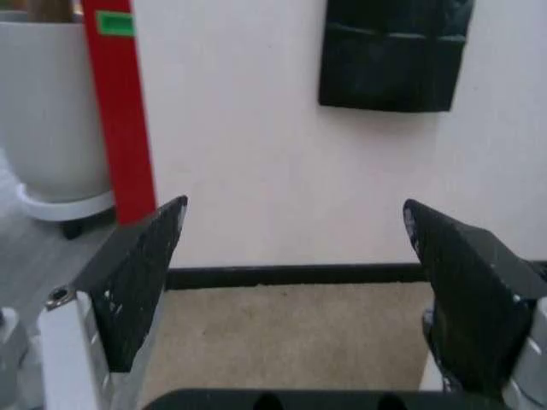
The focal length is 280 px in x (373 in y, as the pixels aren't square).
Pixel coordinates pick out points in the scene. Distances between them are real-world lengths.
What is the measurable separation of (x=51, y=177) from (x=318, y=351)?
900mm

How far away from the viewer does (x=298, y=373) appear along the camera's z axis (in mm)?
634

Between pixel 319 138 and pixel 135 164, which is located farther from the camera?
pixel 135 164

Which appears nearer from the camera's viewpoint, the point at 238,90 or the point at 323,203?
the point at 238,90

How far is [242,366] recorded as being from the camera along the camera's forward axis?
642mm

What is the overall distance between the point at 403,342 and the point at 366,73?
0.507 meters

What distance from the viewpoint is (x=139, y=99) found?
2.487 feet

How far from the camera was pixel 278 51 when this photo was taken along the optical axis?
593 millimetres

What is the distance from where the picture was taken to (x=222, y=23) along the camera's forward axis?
56.7 centimetres

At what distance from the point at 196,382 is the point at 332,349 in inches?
12.89

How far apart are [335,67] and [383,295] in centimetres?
51.6

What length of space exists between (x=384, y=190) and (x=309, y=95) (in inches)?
11.23

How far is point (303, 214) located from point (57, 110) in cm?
73.9

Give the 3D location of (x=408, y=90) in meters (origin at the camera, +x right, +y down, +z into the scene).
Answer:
(0.300, -0.191, 0.604)

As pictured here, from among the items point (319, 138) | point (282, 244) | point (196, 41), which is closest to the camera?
point (196, 41)

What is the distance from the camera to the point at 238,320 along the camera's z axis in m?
0.732

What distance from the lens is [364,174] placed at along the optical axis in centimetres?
72.0

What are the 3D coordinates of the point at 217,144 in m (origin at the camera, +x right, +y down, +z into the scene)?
(-0.132, -0.112, 0.663)

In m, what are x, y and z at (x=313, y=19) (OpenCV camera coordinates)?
(0.085, -0.294, 0.573)

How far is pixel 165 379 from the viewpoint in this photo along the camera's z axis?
0.609 meters

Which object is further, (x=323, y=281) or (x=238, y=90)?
(x=323, y=281)

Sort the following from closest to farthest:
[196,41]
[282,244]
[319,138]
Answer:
[196,41] → [319,138] → [282,244]

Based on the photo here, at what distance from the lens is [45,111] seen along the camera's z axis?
0.778 metres
